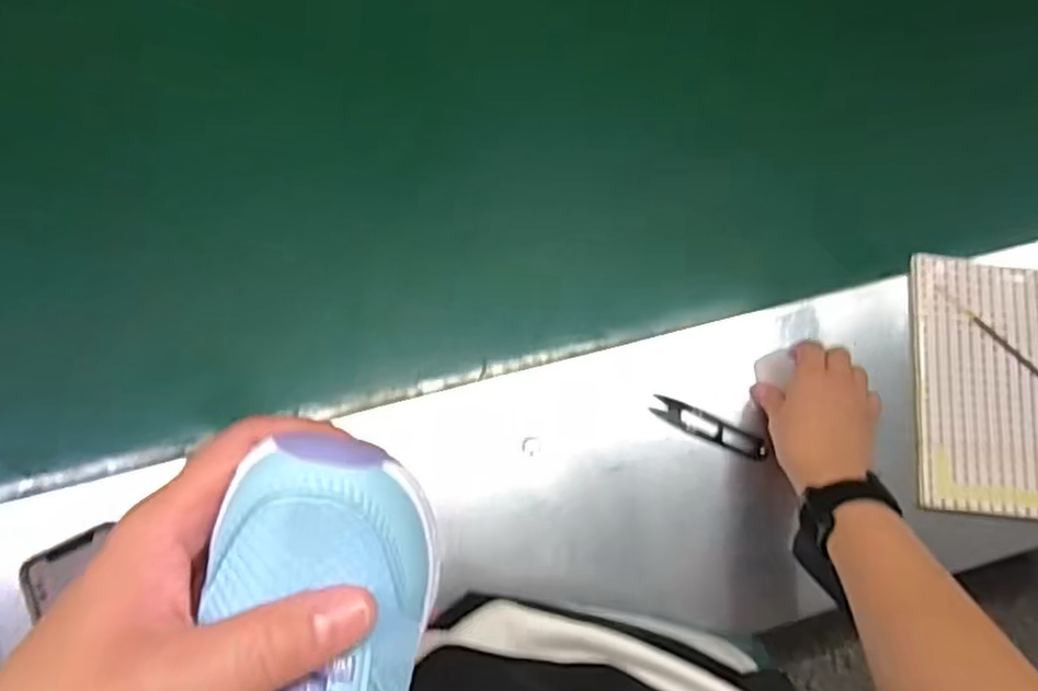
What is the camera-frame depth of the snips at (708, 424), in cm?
62.3
